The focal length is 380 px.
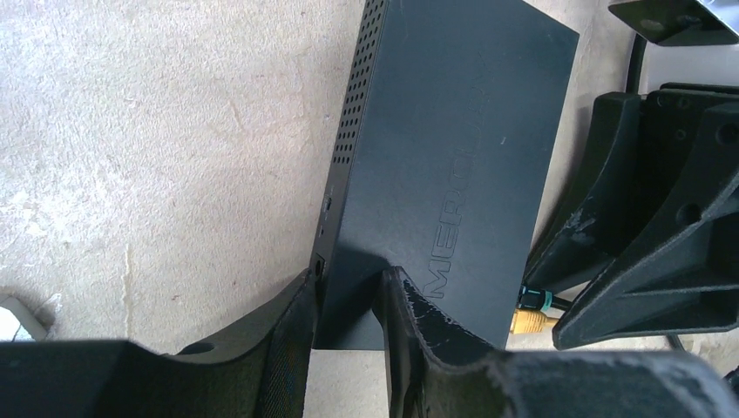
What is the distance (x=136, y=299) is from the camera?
136 mm

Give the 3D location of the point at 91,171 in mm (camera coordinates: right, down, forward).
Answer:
(-96, -14, 125)

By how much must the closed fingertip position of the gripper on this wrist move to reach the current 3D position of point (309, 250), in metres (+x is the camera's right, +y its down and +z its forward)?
(-0.020, -0.008, 0.013)

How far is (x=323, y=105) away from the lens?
155mm

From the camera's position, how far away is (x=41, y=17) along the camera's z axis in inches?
4.50

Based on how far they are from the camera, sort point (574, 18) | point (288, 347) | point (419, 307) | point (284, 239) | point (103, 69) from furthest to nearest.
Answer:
point (574, 18)
point (284, 239)
point (103, 69)
point (419, 307)
point (288, 347)

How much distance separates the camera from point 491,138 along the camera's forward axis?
0.533ft

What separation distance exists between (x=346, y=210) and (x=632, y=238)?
162mm

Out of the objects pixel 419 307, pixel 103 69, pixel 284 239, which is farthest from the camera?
pixel 284 239

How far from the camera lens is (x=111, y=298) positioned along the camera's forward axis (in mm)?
132

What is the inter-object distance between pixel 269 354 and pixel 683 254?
176mm

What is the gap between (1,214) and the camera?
4.59 inches

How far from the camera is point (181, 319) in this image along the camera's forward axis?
0.469 feet

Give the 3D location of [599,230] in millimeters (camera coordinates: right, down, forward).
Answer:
(119, 10, 198)

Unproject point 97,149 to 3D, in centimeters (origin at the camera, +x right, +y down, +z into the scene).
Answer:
(-9.4, -2.1, 12.4)

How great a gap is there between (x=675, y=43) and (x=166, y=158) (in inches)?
8.93

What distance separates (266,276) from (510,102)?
12.9 cm

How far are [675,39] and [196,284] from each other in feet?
0.767

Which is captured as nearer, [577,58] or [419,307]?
[419,307]

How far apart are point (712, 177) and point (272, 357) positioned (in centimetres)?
17.3

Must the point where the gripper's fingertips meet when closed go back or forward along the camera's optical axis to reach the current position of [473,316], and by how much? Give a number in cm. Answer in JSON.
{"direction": "forward", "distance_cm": 2.4}

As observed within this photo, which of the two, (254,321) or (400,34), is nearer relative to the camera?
(254,321)

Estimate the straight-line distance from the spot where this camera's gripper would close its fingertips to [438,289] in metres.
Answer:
0.039

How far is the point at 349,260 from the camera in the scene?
0.142 metres

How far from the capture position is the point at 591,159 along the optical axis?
198mm

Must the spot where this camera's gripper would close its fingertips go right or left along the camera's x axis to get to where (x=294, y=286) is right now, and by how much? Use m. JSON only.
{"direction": "left", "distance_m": 0.018}
